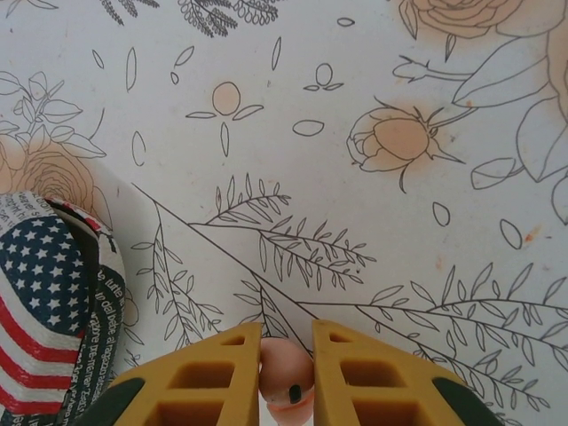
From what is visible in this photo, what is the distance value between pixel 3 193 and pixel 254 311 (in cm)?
10.9

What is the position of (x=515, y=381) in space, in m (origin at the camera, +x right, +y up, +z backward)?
(0.055, -0.040, -0.082)

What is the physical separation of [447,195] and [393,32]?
42mm

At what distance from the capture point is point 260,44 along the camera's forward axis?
9.5 cm

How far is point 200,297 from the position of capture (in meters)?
0.108

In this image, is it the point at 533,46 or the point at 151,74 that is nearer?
the point at 533,46

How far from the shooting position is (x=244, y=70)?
0.319 ft

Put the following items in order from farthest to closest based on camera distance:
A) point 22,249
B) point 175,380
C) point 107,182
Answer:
point 107,182 → point 22,249 → point 175,380

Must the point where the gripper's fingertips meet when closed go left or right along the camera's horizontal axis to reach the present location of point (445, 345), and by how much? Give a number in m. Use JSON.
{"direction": "right", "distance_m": 0.039}

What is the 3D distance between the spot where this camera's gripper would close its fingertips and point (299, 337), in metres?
0.006

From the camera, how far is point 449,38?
0.081 metres

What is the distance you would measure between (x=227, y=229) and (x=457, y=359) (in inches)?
2.74

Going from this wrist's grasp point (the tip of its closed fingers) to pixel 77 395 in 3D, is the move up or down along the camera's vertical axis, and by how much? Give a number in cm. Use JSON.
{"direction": "down", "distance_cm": 2.1}

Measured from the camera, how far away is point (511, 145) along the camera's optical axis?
3.09 inches

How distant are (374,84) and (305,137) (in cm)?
2.2

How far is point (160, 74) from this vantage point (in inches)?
4.17

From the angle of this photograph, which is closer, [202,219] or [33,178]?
[202,219]

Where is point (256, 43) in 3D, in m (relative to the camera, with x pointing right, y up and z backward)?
(-0.008, 0.046, -0.096)

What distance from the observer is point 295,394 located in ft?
0.284

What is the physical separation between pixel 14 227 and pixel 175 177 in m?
0.045

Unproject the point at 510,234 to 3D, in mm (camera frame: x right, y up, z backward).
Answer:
(52, -5, -80)

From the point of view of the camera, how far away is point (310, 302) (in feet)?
0.318

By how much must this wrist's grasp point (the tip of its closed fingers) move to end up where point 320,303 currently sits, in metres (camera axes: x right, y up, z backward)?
(0.009, 0.009, -0.002)

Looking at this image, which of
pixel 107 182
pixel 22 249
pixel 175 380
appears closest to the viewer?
pixel 175 380

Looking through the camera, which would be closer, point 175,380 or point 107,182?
point 175,380

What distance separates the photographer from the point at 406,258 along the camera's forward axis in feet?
0.288

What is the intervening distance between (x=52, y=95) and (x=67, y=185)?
0.103ft
